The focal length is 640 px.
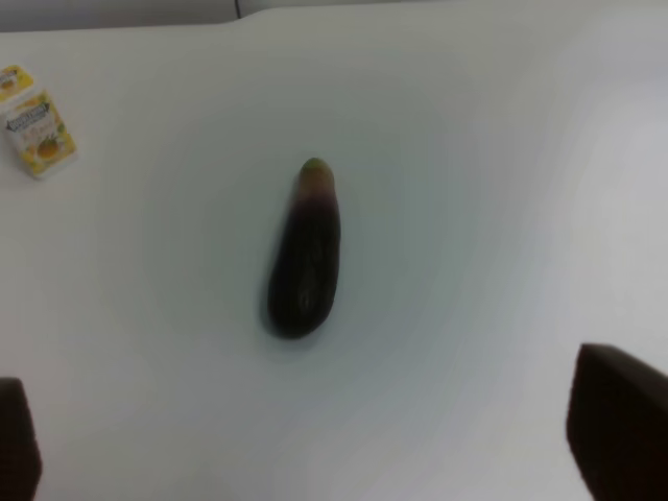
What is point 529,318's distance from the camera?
420 mm

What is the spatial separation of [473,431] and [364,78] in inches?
12.81

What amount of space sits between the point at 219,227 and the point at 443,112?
211 millimetres

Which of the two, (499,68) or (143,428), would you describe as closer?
(143,428)

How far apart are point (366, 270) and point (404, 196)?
0.243 feet

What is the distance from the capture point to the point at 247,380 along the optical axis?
40.1 centimetres

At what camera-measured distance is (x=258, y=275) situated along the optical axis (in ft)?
1.467

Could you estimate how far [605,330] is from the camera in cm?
41.3

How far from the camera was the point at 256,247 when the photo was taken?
0.461 meters

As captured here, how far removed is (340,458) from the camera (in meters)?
0.371

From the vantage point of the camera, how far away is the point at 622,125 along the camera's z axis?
51.9 centimetres

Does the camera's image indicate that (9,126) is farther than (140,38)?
No

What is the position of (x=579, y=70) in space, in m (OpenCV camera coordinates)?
(0.207, -0.168, 0.559)

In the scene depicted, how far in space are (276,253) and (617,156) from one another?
0.901 ft

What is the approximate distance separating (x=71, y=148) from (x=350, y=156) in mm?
221

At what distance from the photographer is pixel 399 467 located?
36.7cm

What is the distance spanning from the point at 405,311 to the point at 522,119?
0.687 feet

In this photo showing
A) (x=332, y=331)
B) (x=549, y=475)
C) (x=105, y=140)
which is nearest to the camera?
(x=549, y=475)

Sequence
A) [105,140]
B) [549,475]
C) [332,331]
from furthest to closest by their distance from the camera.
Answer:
[105,140]
[332,331]
[549,475]

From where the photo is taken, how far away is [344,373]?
40.2 centimetres

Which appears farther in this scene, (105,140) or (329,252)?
(105,140)

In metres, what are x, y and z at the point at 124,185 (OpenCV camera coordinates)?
(-0.168, -0.061, 0.501)

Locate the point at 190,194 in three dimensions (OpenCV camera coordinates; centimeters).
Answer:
(-11.5, -5.3, 49.3)
